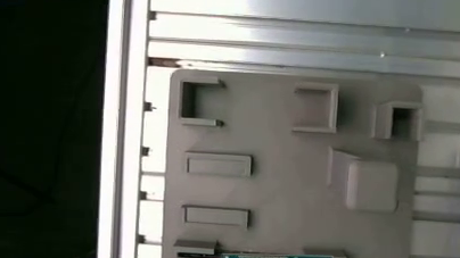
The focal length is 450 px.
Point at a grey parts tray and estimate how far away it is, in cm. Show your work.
Position in the image: (286, 163)
Edge pixels: (166, 186), (413, 193)
Size in the image = √((413 − 166)² + (193 − 186)²) = 247 px
Actual size ≈ 21.5 cm
Depth = focal length × actual size ÷ size in the image = 450 × 21.5 ÷ 247 = 39.2 cm
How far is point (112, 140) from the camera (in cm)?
40.0
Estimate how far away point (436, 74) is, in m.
0.390
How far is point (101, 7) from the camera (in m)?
1.215
